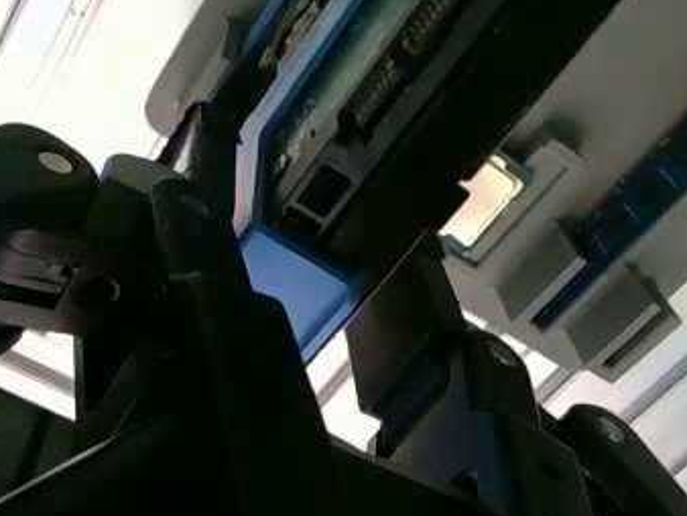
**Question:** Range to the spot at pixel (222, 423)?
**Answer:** Around 0.075 metres.

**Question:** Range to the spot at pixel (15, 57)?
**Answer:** Around 0.267 metres.

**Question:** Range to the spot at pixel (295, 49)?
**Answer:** Around 0.165 metres.

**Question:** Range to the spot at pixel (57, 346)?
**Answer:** Around 0.331 metres.

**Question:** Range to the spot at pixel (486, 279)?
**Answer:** Around 0.314 metres.

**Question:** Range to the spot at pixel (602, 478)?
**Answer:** Around 0.113 metres.

